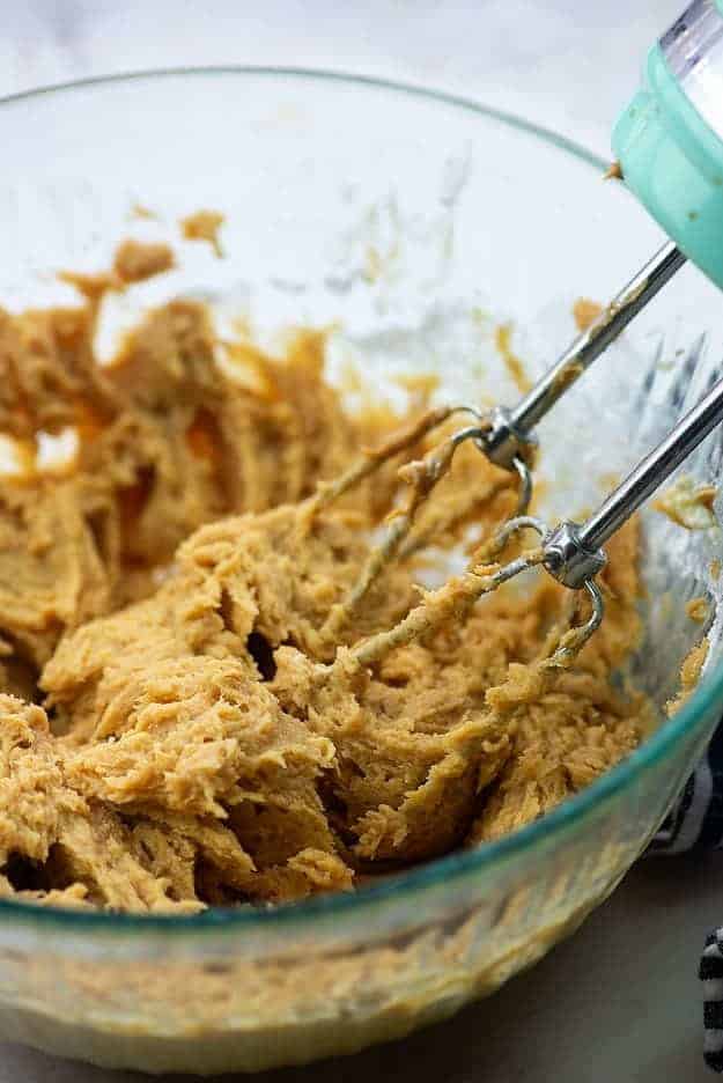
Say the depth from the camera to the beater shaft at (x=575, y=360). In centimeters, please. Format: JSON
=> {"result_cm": 52}
